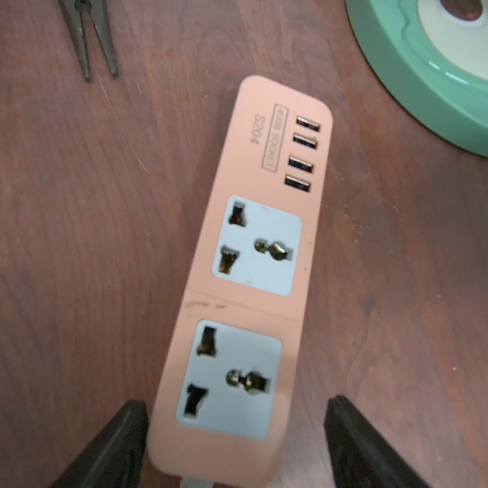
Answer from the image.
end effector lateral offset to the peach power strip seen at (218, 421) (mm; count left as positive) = 7
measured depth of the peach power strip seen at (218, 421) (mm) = 85
